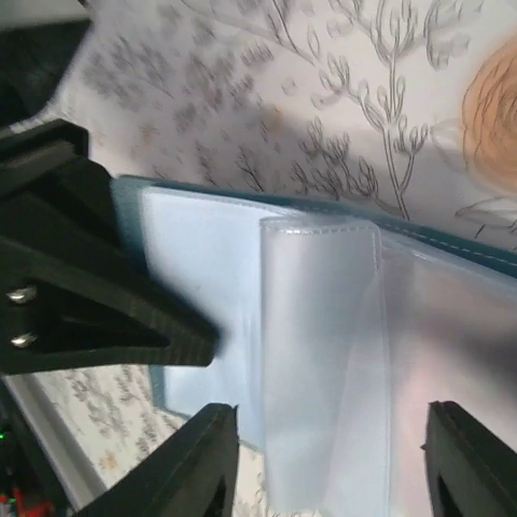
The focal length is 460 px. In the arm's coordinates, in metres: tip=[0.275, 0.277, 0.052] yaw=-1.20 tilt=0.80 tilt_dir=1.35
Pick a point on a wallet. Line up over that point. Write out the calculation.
Wallet: at (385, 317)
Spot straight below the gripper: (426, 388)
Error right in the image ≈ -0.011 m
Error up in the image ≈ 0.018 m
Image right, in the arm's axes = (cos(yaw), sin(yaw)) = (cos(-1.20), sin(-1.20)) = (0.362, -0.932)
Image up, in the arm's axes = (-sin(yaw), cos(yaw)) = (0.932, 0.362)
Move = error right × image right + error up × image up = -0.011 × (0.362, -0.932) + 0.018 × (0.932, 0.362) = (0.013, 0.017) m
Target = tip + move = (0.275, 0.277) + (0.013, 0.017) = (0.288, 0.294) m
Length of the move = √(0.013² + 0.017²) = 0.021 m
Already lined up (within 0.02 m)? 0.021 ≥ 0.02, so no
